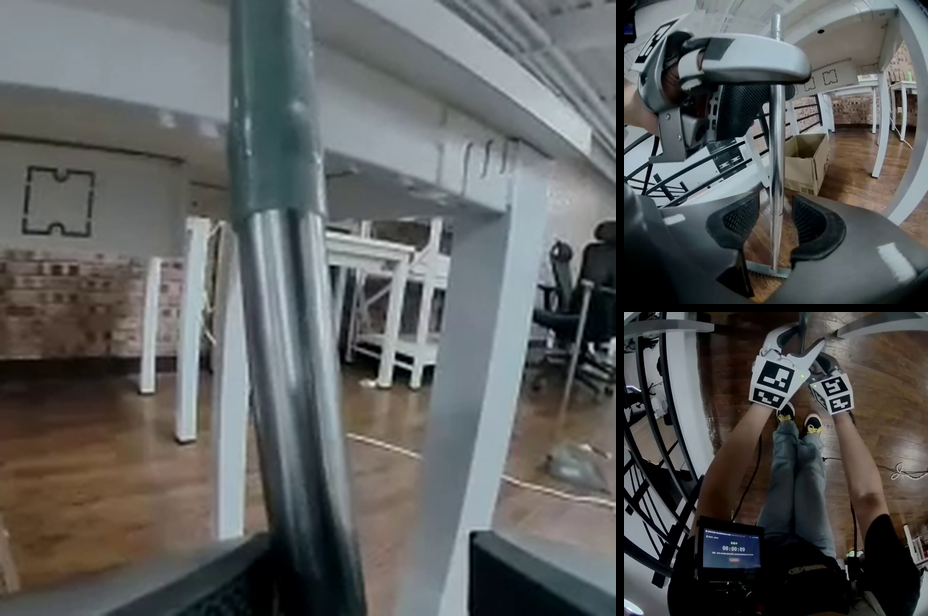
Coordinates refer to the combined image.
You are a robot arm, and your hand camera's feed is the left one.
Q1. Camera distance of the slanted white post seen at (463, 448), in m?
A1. 0.284m

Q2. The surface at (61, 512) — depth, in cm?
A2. 87.7cm

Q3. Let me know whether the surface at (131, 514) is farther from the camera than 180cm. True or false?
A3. false

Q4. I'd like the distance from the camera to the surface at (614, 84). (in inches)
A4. 126.4in

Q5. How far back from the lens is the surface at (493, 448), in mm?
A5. 286mm

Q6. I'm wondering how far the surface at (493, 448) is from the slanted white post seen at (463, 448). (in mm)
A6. 26mm

